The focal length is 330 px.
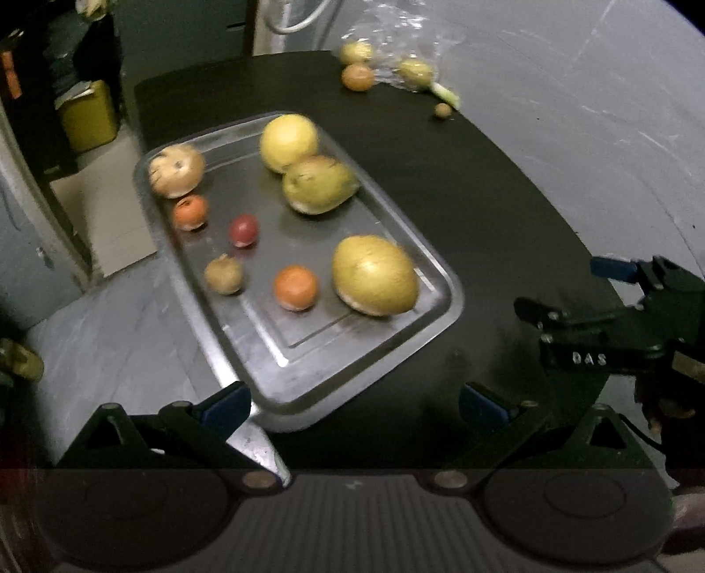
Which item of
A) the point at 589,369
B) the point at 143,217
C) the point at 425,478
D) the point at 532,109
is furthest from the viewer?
the point at 143,217

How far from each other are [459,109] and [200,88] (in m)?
0.419

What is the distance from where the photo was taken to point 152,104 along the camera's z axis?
31.7cm

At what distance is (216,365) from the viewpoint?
0.198 metres

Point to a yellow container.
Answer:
(88, 115)

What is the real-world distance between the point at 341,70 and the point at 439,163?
259 mm

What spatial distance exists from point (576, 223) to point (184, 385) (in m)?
1.033

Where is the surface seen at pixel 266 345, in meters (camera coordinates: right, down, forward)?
(-0.064, 0.028, 0.228)

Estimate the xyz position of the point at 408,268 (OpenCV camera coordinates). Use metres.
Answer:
(0.038, -0.027, 0.234)

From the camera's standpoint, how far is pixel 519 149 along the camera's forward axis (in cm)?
42.4

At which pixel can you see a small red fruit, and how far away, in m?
(243, 230), 0.244 m

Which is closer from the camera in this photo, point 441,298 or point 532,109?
point 441,298

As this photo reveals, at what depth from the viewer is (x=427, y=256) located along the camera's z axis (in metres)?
0.286

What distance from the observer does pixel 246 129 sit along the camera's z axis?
12.35 inches

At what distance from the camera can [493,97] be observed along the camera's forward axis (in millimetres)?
411

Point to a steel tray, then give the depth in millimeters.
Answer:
(436, 326), 253 millimeters

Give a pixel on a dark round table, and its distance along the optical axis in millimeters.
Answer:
[507, 212], 371 millimeters

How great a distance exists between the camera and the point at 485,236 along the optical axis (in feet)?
1.111

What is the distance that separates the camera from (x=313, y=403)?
0.678 feet

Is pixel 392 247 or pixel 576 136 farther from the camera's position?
pixel 576 136

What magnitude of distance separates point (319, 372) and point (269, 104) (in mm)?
348

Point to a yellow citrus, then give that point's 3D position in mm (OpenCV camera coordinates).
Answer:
(289, 143), at (-59, -146, 264)
